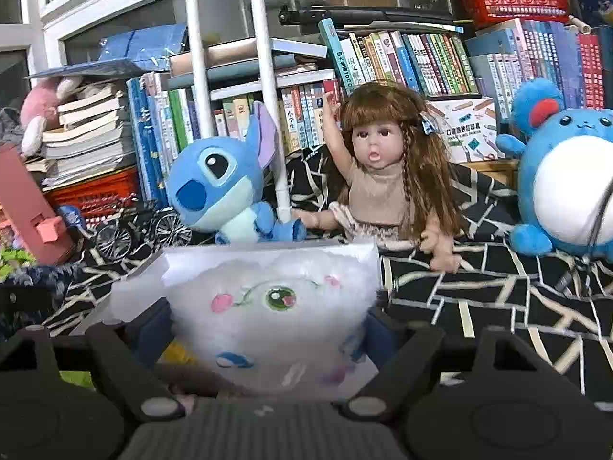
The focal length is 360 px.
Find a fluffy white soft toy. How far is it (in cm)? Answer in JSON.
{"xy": [281, 327], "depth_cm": 12.2}
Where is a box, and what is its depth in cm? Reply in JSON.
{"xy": [466, 122], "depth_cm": 46.0}
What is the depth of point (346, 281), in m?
0.131
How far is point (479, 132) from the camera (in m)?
0.460
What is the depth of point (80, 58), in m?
0.787
